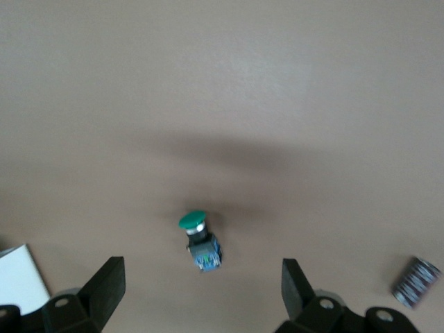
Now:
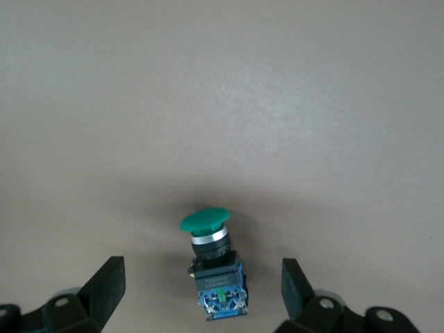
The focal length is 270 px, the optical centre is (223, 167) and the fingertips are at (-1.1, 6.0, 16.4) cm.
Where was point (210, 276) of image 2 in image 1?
[198, 250]
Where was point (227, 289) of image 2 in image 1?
[208, 255]
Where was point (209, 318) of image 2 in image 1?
[201, 272]
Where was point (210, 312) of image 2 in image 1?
[201, 268]
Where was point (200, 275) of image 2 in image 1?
[192, 249]
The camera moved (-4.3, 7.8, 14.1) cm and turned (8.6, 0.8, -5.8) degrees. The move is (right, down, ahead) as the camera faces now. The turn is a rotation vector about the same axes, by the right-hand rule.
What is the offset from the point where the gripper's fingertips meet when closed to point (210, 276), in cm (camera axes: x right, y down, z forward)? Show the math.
Same point in image 1: (198, 250)
Lens distortion: small
Corrected for the turn = (198, 250) rotated by (-8.6, -0.8, 5.8) degrees = (182, 294)
Disparity in x = 182 - 210 = -28 px
Pixels from centre = 182 - 223 = -41 px
Depth = (focal length * move right - pixels from centre * move ahead) / disparity = (270 * (-4.3) - (-41) * 14.1) / (-28) = (-1161 - (-578.1)) / (-28) = -582.9 / (-28) = 20.8 cm
Right of the camera = (x - centre x) * depth / focal length = (210 - 223) * 20.8 / 270 = -1.0 cm
Down from the camera = (y - centre y) * depth / focal length = (276 - 167) * 20.8 / 270 = 8.4 cm
From the fingertips = (right, down, depth) - fingertips = (-1.0, 8.4, 20.8) - (-1.1, 6.0, 16.4) = (0.1, 2.4, 4.4) cm
Between the fingers? no
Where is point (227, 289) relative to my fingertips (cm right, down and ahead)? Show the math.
Same point in image 1: (208, 255)
Lens distortion: small
Corrected for the turn = (208, 255) rotated by (-8.6, -0.8, 5.8) degrees = (192, 300)
Disparity in x = 192 - 227 = -35 px
Pixels from centre = 192 - 223 = -31 px
Depth = (focal length * move right - pixels from centre * move ahead) / disparity = (270 * (-4.3) - (-31) * 14.1) / (-35) = (-1161 - (-437.1)) / (-35) = -723.9 / (-35) = 20.7 cm
Right of the camera = (x - centre x) * depth / focal length = (227 - 223) * 20.7 / 270 = 0.3 cm
Down from the camera = (y - centre y) * depth / focal length = (289 - 167) * 20.7 / 270 = 9.4 cm
From the fingertips = (right, down, depth) - fingertips = (0.3, 9.4, 20.7) - (-1.1, 6.0, 16.4) = (1.4, 3.4, 4.3) cm
Between the fingers? no
